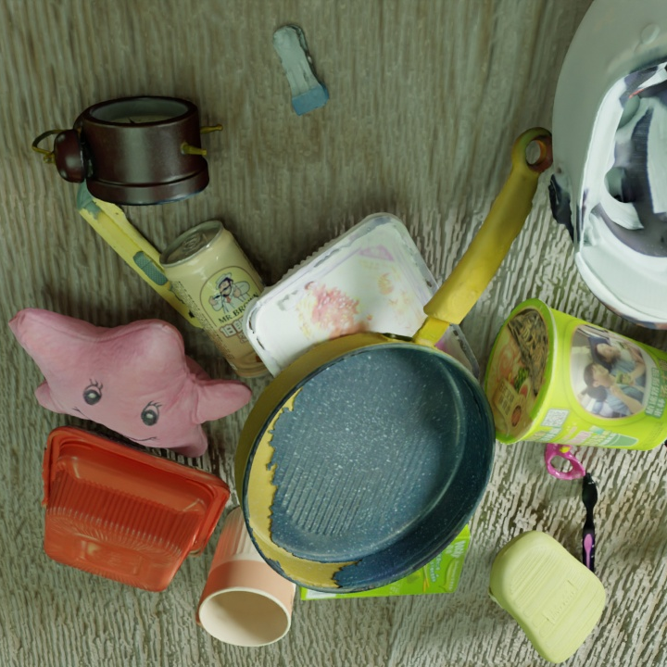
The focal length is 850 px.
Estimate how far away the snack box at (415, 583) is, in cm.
81.4
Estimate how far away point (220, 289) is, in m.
0.622
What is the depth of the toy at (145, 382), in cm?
68.4
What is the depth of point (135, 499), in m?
0.727
